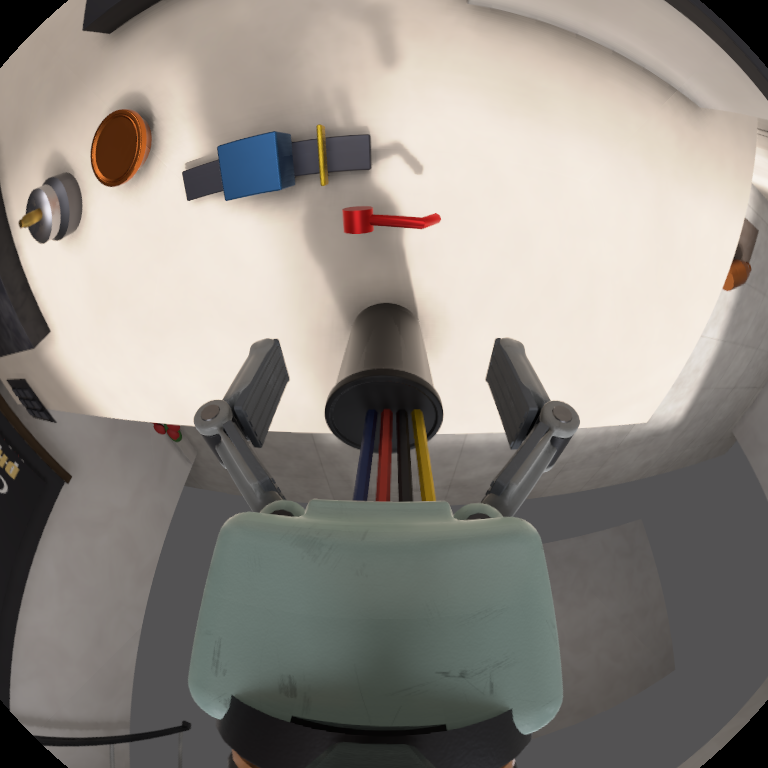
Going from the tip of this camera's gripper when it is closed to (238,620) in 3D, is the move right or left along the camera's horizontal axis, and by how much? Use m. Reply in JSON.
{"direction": "left", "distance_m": 0.027}

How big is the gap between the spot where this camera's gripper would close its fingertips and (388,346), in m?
0.128

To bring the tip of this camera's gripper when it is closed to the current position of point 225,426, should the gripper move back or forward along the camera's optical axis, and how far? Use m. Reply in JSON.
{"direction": "back", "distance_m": 0.046}

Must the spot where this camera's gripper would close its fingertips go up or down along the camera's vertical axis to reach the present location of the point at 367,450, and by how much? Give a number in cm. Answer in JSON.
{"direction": "down", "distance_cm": 6.2}

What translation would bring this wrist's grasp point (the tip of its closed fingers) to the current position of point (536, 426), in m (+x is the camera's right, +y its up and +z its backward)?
(0.049, -0.026, 0.046)

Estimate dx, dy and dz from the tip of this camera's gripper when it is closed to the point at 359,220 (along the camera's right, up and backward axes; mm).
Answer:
(-21, 119, -79)

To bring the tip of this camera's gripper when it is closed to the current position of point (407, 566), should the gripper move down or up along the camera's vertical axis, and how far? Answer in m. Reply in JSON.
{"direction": "down", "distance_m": 0.045}

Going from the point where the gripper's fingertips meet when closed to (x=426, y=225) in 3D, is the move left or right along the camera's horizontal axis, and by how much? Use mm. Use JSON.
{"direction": "right", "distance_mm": 32}

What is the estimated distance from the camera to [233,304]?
334 mm

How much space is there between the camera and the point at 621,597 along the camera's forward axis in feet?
9.345

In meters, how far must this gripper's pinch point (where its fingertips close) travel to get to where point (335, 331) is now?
0.240

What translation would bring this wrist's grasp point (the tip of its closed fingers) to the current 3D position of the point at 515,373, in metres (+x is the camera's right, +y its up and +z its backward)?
(0.049, -0.008, 0.029)

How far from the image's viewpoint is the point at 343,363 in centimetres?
27.8

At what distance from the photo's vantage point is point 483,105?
0.181 meters

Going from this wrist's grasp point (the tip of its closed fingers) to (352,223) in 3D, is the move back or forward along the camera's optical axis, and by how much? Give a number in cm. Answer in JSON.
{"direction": "forward", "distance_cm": 8.1}

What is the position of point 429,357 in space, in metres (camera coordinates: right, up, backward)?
(0.059, 0.035, -0.387)

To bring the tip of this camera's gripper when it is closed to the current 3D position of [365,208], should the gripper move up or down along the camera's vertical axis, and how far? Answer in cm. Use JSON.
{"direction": "up", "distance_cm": 13.2}

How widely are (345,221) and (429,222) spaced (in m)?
0.068
